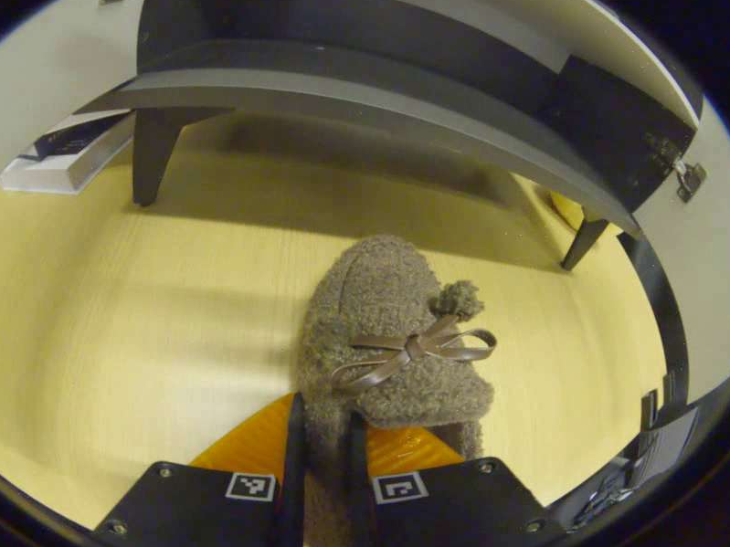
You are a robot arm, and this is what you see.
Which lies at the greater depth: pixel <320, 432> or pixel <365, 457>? pixel <320, 432>
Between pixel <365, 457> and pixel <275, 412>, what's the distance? 4.9 centimeters
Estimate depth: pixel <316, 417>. 10.0 centimeters
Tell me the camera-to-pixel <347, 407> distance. 9.9 centimeters
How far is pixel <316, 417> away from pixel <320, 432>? 0.7 centimeters
